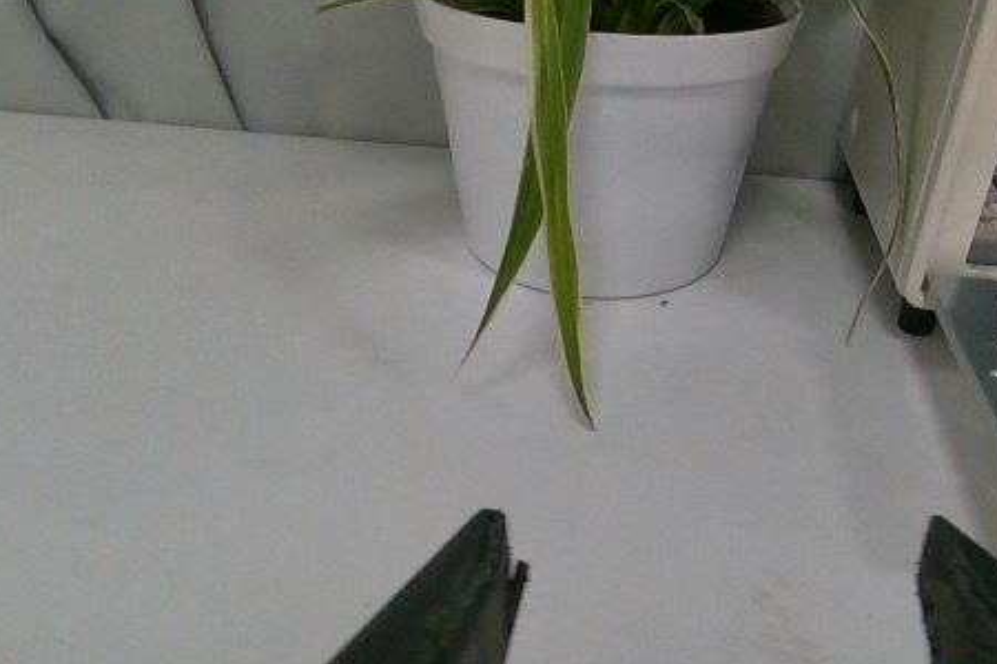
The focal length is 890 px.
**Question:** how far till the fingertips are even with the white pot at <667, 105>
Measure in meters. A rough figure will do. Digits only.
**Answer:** 0.29

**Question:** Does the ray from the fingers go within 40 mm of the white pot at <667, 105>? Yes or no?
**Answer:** Yes.

